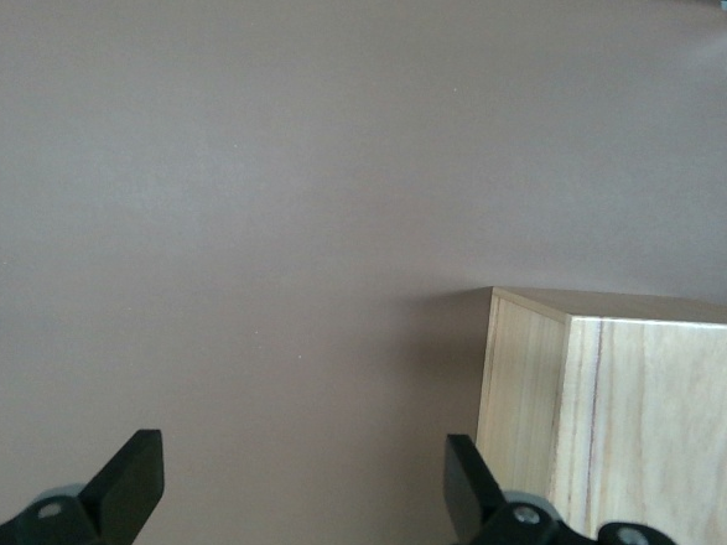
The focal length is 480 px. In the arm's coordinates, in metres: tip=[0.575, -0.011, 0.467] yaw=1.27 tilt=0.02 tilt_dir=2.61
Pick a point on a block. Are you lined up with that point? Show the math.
Block: at (605, 401)
Spot straight below the gripper: (325, 303)
Gap right in the image ~ 0.255 m
Gap up in the image ~ -0.071 m
Image right, in the arm's axes = (cos(yaw), sin(yaw)) = (cos(1.27), sin(1.27)) = (0.296, 0.955)
Image up, in the arm's axes = (-sin(yaw), cos(yaw)) = (-0.955, 0.296)
Move = gap right * image right + gap up * image up = 0.255 * (0.296, 0.955) + (-0.071) * (-0.955, 0.296) = (0.143, 0.223) m
Target = tip + move = (0.575, -0.011) + (0.143, 0.223) = (0.718, 0.212) m
Length of the move = sqrt(0.143**2 + 0.223**2) = 0.265 m
Lined up (within 0.02 m)? 0.265 >= 0.02, so no
